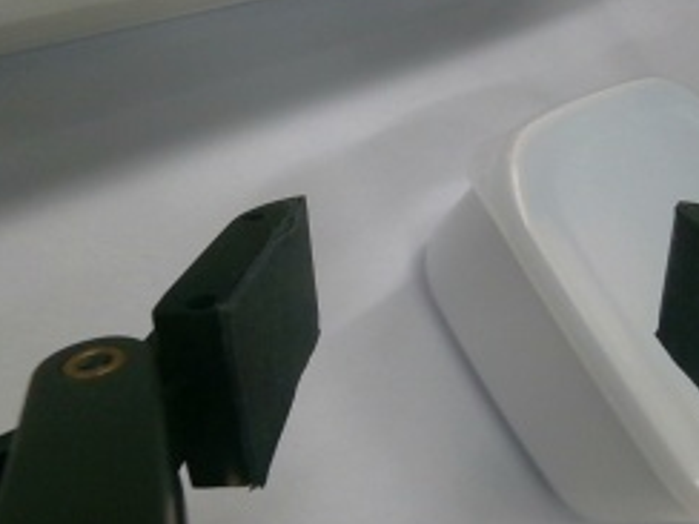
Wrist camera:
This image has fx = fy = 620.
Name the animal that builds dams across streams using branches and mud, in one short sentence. Beavers build dams from branches and mud.
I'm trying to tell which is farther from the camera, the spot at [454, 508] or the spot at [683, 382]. spot at [454, 508]
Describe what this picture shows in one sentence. Dark gripper fingers are seen close up over a pale surface, with a white, rounded-corner plastic container on the right.
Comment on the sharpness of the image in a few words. Soft and slightly blurry.
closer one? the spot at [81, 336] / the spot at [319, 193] spot at [81, 336]
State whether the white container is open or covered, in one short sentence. The white container appears to be open at the top.
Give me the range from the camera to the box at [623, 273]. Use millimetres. 151
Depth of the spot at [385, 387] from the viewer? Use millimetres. 185
